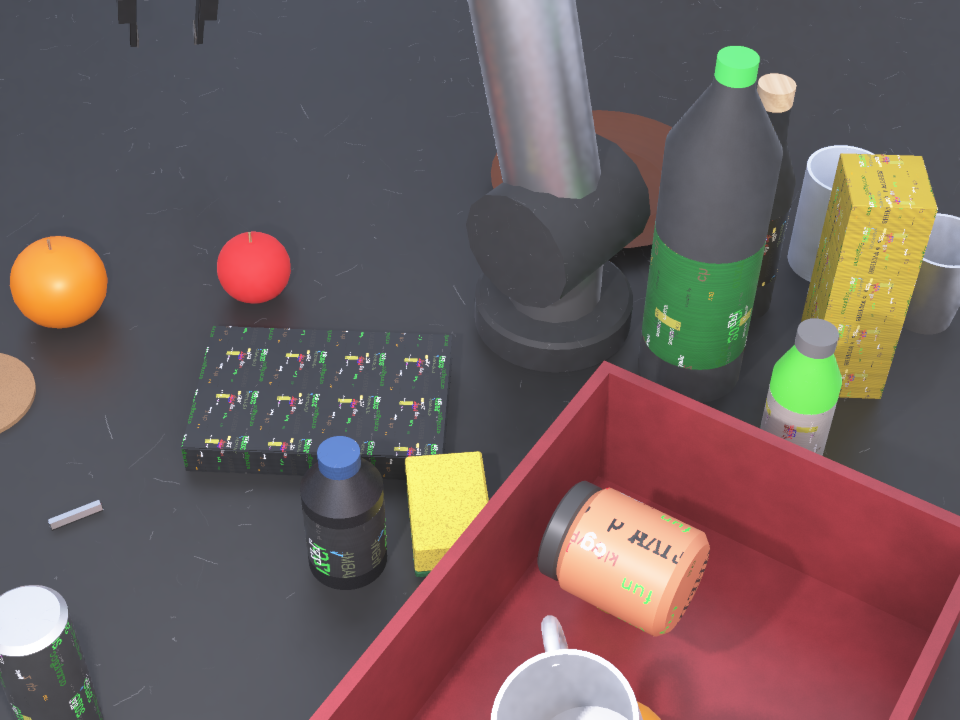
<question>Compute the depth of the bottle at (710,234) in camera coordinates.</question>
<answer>107.0 centimeters</answer>
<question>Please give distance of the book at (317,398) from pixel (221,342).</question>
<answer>10.8 centimeters</answer>
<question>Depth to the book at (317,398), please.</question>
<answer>115.9 centimeters</answer>
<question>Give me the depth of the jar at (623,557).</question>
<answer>92.5 centimeters</answer>
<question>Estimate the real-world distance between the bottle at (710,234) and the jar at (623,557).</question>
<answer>27.8 centimeters</answer>
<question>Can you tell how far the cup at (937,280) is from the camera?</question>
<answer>120.7 centimeters</answer>
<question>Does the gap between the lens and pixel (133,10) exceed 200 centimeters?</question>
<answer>No</answer>
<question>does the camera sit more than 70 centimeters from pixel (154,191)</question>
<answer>Yes</answer>
